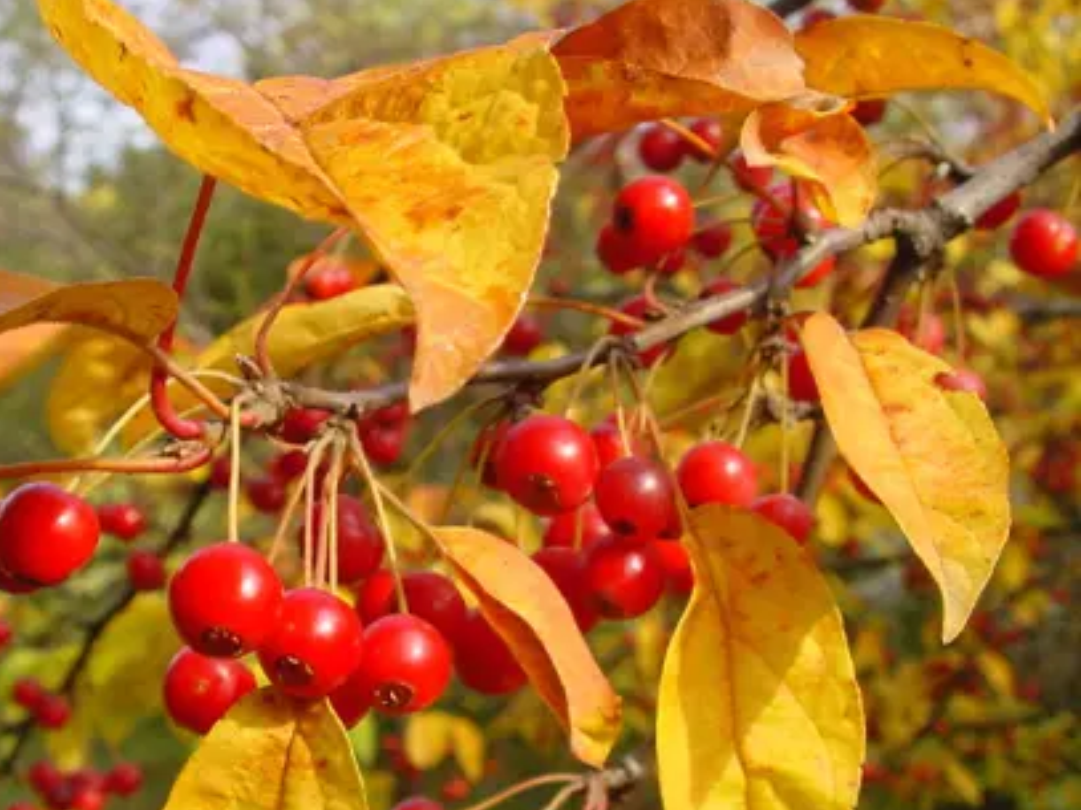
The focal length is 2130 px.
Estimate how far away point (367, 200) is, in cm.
20.1
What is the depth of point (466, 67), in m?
0.21
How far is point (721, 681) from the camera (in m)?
0.25
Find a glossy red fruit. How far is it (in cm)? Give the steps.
Location: (312, 644)
Edge pixels: (293, 694), (330, 593)
Apparent size = √((330 − 293)² + (694 − 593)²) = 108 px
True size ≈ 1.2 cm
Depth = focal length × true size ÷ apparent size = 2130 × 1.2 ÷ 108 = 23.7 cm
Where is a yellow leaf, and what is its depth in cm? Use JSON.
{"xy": [758, 739], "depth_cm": 25.0}
